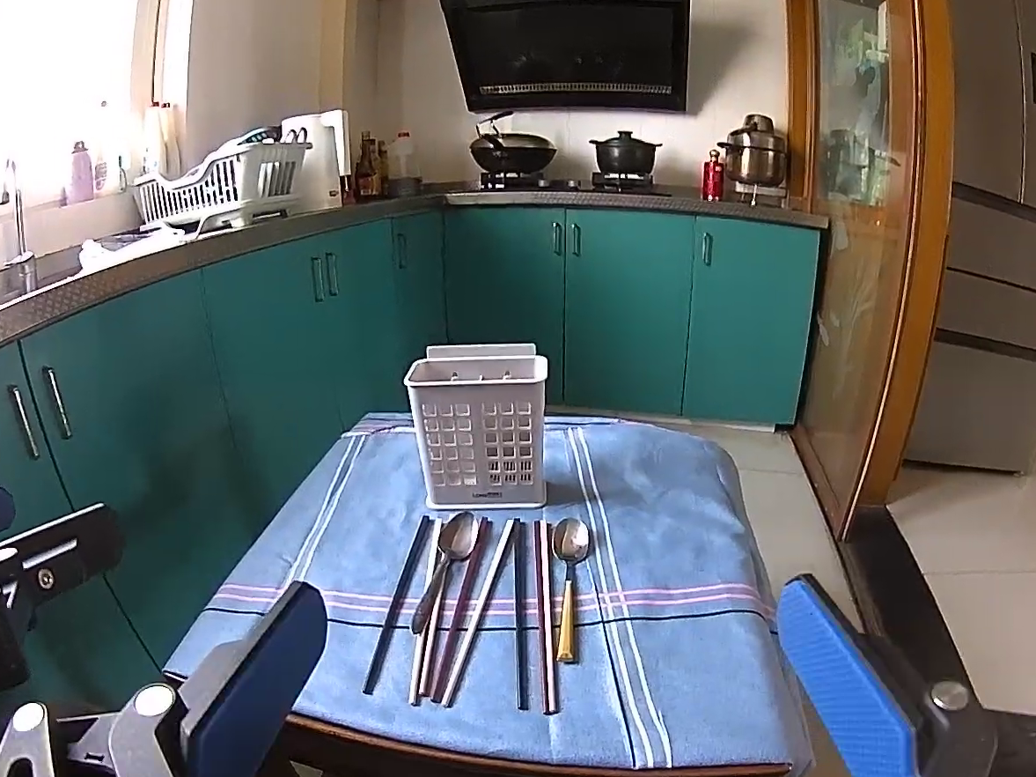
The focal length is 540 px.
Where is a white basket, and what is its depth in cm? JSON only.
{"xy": [476, 400], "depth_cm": 54.3}
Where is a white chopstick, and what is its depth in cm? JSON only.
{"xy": [506, 535], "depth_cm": 55.7}
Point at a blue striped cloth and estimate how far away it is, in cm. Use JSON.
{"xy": [682, 678], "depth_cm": 39.2}
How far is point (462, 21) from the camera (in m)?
1.575
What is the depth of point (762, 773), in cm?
31.2
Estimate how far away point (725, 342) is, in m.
1.748
